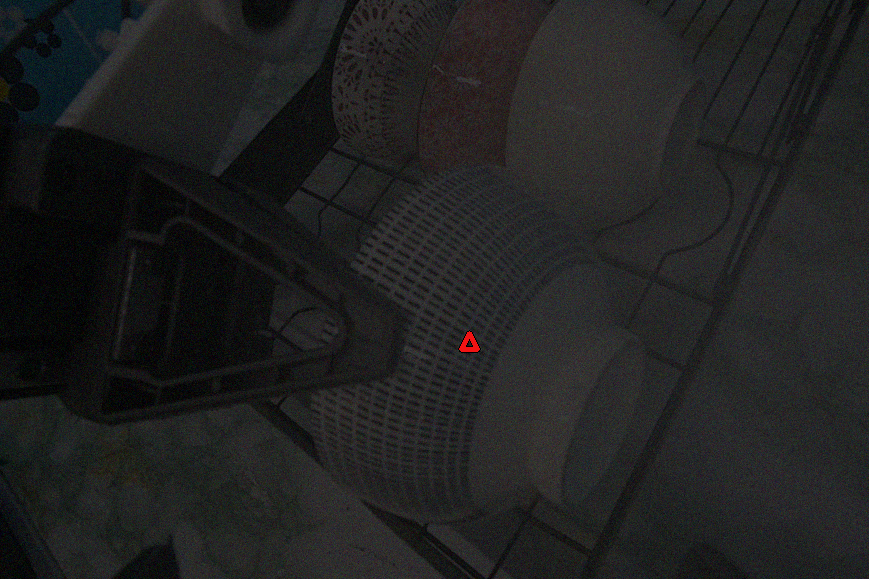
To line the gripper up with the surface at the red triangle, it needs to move 1.3 cm to the right.
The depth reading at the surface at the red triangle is 13.0 cm.
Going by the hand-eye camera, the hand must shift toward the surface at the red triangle up.
